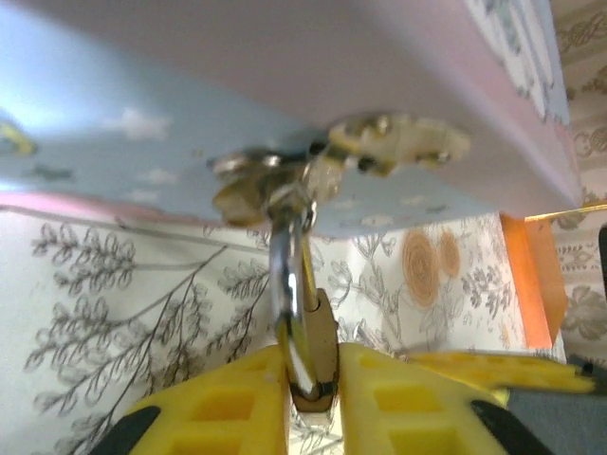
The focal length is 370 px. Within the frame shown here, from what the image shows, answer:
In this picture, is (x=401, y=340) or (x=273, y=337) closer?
(x=273, y=337)

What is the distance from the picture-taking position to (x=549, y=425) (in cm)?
10.5

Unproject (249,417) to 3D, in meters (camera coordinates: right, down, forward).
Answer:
(-0.009, 0.032, 0.061)

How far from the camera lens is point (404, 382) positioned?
71mm

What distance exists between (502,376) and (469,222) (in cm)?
14.8

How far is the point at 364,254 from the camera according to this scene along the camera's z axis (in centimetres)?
15.0

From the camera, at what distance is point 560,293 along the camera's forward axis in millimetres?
366

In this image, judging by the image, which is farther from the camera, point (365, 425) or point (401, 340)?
point (401, 340)

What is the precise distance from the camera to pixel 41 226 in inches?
2.73

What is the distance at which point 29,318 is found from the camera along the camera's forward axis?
6.6 centimetres

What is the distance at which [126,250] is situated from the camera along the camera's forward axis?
0.080 m

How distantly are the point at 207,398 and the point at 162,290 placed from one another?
2.7 cm

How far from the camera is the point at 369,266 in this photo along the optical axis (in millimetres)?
151

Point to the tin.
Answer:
[114,133]

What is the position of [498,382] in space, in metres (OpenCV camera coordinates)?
(0.062, 0.050, 0.119)

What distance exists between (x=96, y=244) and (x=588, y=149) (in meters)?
0.570

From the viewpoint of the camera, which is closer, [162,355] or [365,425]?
[365,425]

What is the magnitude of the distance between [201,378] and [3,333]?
0.116ft
